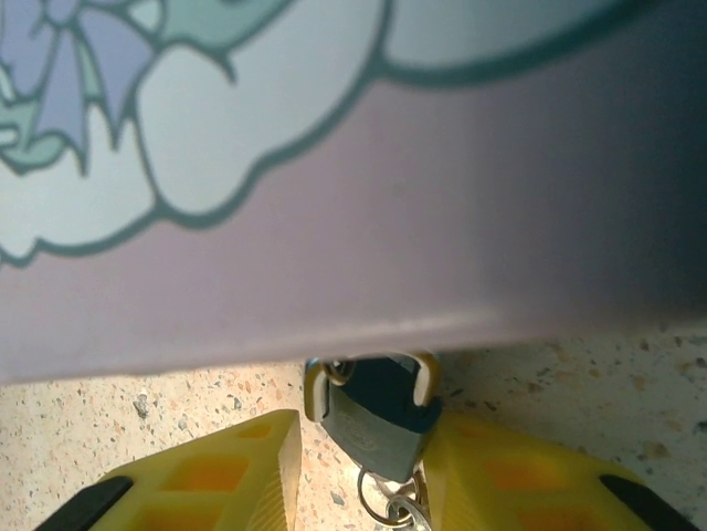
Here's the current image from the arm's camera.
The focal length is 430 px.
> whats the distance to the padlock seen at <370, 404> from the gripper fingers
Estimated at 20 millimetres.
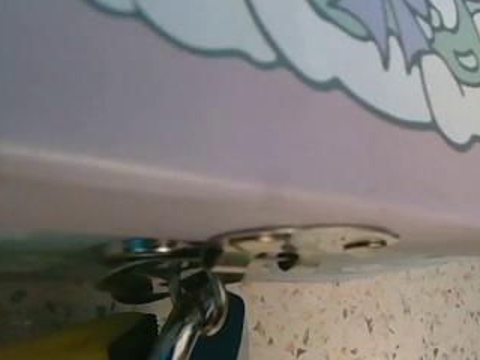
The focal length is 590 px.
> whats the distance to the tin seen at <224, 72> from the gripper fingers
Estimated at 64 millimetres.
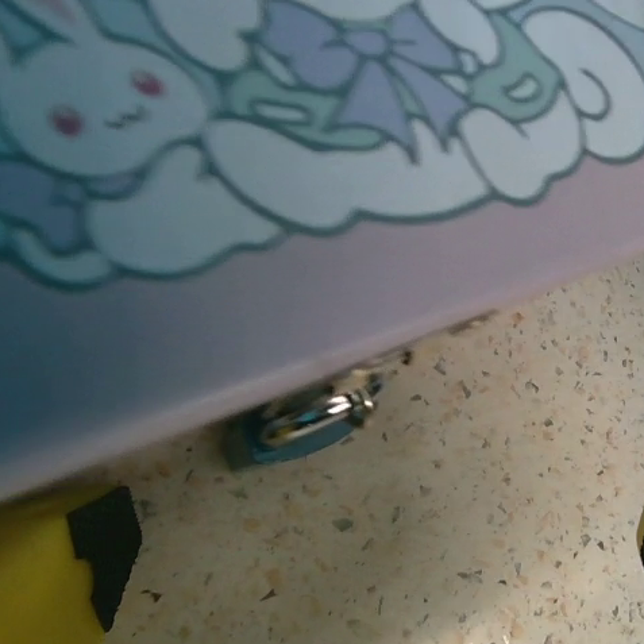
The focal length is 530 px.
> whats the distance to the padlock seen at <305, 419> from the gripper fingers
Estimated at 22 millimetres.
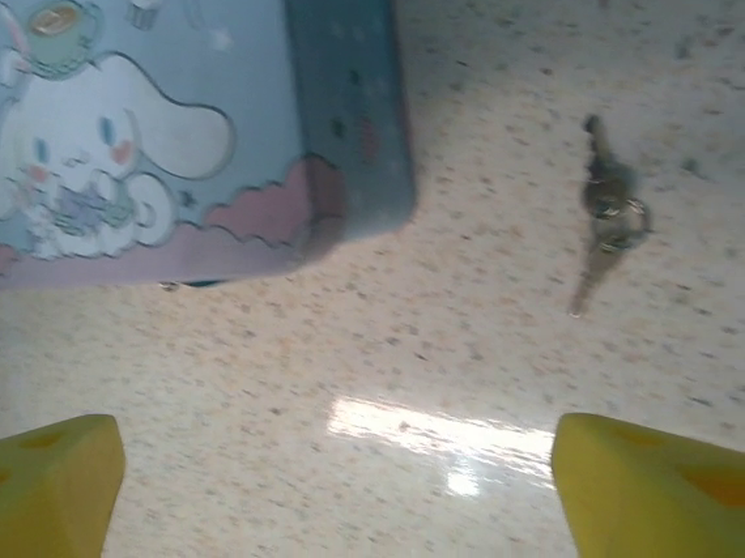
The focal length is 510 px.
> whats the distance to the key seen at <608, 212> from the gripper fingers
Estimated at 112 millimetres.
